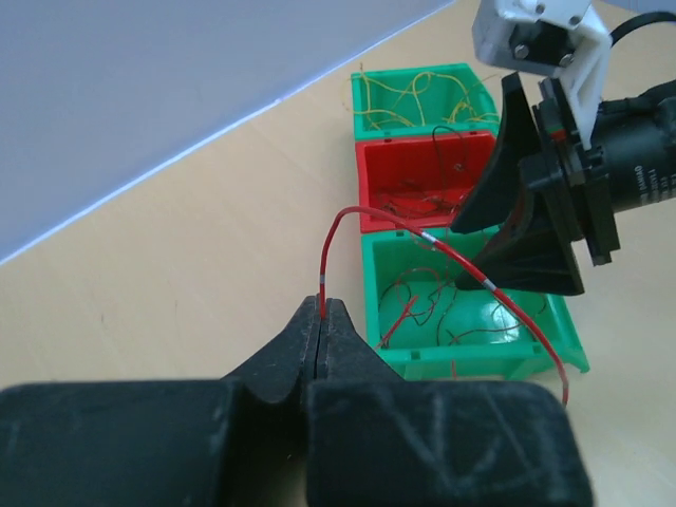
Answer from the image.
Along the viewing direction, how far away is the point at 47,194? Around 484mm.
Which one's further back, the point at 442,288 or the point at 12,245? The point at 12,245 is further.
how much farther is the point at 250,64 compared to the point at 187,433 Close to 523mm.
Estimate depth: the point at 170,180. The camera is 539mm from the point at 170,180.
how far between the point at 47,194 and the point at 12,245 approx 77mm
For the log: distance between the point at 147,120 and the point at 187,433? Roughly 561mm in a straight line.
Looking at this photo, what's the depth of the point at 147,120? It's roughly 510mm from the lens.
